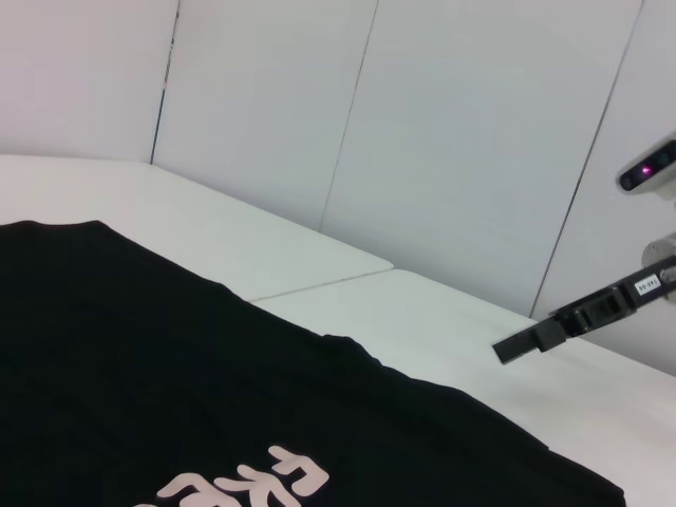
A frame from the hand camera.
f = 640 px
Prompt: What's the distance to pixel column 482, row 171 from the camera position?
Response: 94.6 cm

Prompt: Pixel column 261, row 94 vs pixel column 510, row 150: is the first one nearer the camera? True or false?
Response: false

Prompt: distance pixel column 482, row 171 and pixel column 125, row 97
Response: 63.7 cm

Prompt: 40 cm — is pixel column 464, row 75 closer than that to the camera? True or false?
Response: false

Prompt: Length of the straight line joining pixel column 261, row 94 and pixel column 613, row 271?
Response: 62.9 cm

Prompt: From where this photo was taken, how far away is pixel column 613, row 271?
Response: 87.6 cm

